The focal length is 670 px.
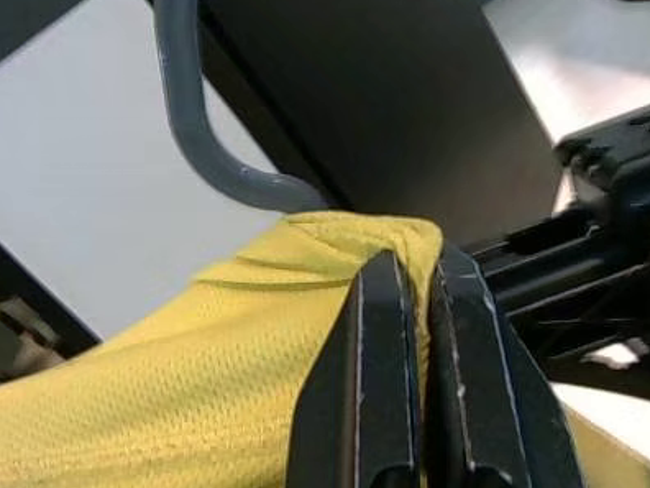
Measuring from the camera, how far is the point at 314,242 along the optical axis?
11.6cm

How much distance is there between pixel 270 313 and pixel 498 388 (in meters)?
0.05

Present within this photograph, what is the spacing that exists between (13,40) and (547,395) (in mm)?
892

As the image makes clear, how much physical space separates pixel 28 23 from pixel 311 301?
84.0 centimetres

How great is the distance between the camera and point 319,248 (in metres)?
0.11

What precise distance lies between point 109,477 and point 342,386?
53 millimetres

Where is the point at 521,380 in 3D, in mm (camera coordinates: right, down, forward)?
(22, 15, 76)

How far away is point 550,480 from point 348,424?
21 mm

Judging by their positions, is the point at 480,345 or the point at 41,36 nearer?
the point at 480,345

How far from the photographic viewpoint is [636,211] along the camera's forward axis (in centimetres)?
13.5

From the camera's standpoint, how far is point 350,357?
3.18 inches

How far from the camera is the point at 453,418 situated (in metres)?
0.07

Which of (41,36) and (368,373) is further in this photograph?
(41,36)

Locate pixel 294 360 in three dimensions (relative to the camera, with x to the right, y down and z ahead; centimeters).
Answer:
(-0.5, 1.8, 10.8)

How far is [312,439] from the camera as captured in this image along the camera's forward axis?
7.4cm

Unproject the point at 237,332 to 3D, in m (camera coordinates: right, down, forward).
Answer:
(-0.015, 0.015, 0.116)

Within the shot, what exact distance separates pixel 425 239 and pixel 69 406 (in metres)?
0.07

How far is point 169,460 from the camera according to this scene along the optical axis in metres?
0.11

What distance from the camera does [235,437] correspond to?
106mm

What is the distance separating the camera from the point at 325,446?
7.2cm
